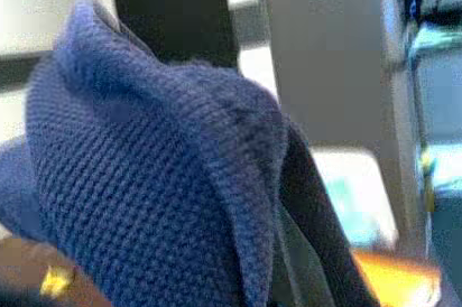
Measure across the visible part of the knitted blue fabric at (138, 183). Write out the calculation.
Actual size ≈ 4.5 cm
Edge pixels: (26, 116), (270, 263)
Size in the image = √((270 - 26)² + (263 - 116)²) = 285 px
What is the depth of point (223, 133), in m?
0.06
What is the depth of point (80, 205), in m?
0.06
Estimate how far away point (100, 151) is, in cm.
6.5
